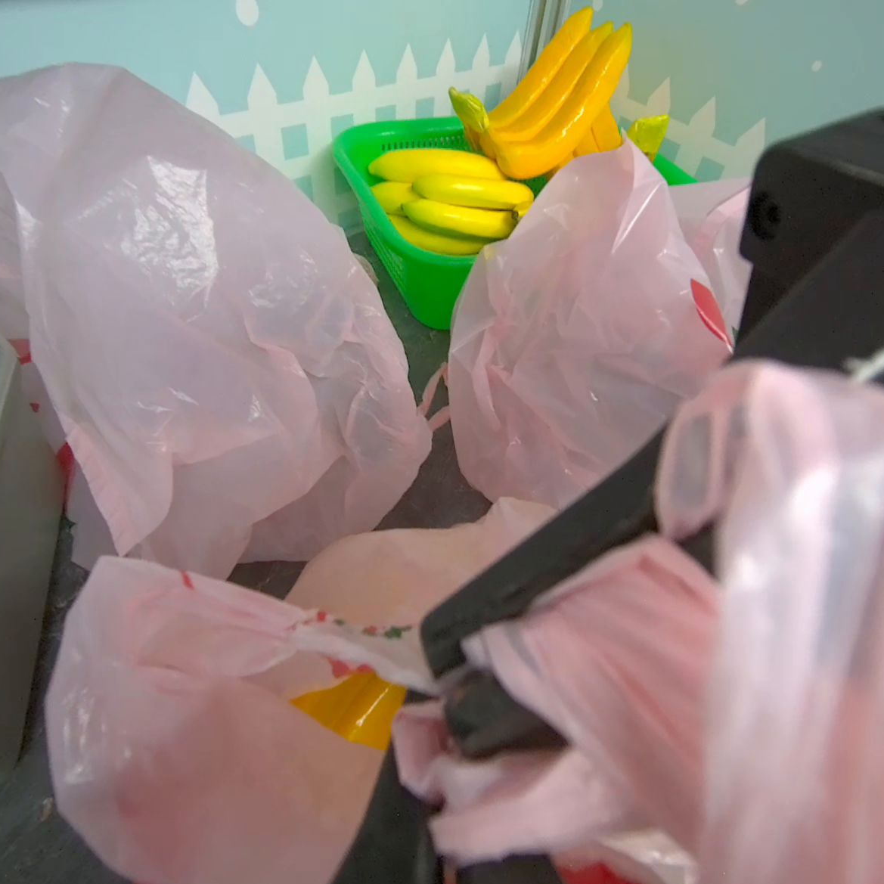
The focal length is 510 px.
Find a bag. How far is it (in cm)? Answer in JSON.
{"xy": [116, 237], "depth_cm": 21.4}
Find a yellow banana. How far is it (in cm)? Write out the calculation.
Pixel: (398, 165)
Edge pixels: (368, 167), (491, 162)
Apparent size = √((491 - 368)² + (167 - 162)²) = 123 px
Actual size ≈ 13.8 cm
Distance from the camera = focal length × actual size / apparent size = 510 × 13.8 / 123 = 57.2 cm
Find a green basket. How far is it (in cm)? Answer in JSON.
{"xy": [428, 275], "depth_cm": 44.9}
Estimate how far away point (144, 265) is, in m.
0.22
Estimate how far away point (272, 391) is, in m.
0.24
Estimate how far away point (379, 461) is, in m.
0.31
